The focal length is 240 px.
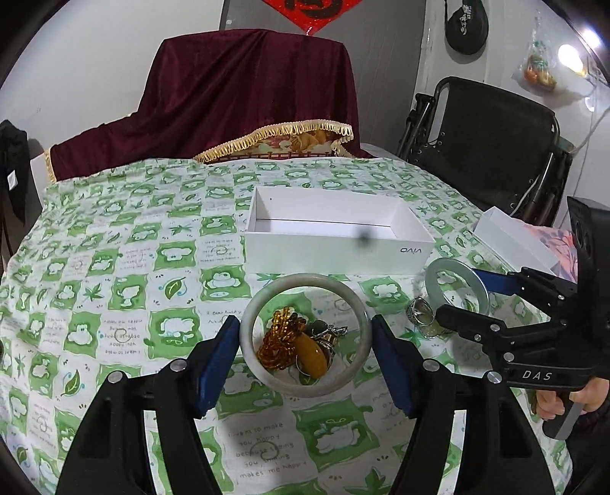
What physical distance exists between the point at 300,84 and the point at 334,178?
222mm

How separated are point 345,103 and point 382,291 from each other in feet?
1.390

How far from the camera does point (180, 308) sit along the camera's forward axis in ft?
0.555

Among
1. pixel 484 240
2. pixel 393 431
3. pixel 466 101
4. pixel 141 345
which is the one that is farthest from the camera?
pixel 466 101

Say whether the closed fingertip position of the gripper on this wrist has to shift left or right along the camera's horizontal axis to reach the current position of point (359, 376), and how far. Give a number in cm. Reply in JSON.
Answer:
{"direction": "right", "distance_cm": 3.9}

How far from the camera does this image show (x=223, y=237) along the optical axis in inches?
9.81

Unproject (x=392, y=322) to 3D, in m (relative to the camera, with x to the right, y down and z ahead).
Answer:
(0.075, 0.055, 0.187)

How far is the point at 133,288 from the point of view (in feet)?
0.566

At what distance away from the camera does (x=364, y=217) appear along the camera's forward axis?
29.6 cm

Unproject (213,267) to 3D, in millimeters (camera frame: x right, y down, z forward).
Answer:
(-89, 8, 213)

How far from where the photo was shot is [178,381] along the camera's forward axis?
0.202ft

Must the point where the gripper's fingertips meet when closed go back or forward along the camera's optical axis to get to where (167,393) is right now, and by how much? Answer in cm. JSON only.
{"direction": "back", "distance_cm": 7.6}

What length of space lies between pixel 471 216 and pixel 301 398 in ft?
1.568

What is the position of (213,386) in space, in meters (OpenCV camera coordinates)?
(-0.033, 0.046, 0.071)

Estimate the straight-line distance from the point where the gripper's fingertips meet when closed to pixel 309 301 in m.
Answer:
0.066

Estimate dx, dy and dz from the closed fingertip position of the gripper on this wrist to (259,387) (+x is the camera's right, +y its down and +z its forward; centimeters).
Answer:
(-3.0, 4.9, 0.5)

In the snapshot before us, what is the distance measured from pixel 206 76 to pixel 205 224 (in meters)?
0.316

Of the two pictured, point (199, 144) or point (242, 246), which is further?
point (199, 144)

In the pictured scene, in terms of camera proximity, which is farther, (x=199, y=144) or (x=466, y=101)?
(x=466, y=101)

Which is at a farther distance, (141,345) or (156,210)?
(156,210)

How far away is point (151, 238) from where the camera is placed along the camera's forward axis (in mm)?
228

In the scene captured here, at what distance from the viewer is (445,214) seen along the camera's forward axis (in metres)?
0.373

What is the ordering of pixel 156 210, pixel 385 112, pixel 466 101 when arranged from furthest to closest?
1. pixel 385 112
2. pixel 466 101
3. pixel 156 210

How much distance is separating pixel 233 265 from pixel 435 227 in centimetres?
30.5

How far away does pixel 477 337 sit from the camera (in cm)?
11.5

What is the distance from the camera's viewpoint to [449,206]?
414 mm

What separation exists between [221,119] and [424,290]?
1.513 ft
